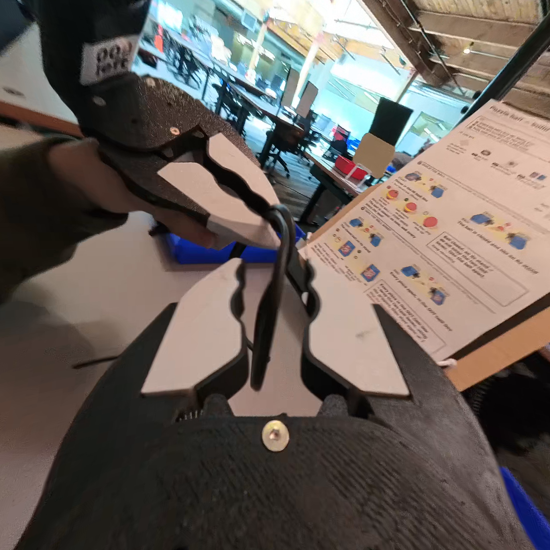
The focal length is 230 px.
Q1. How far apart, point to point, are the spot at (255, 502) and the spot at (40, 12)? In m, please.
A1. Approx. 0.210 m.

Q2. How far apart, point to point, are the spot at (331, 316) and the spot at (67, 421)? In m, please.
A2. Approx. 0.298 m.

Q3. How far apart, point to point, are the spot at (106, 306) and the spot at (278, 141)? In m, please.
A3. Approx. 3.685 m.

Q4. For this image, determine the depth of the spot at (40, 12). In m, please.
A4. Approx. 0.110 m.

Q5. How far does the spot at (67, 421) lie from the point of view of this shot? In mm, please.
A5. Approx. 230 mm.

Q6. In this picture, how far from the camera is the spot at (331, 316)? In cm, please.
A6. Approx. 8.8 cm.

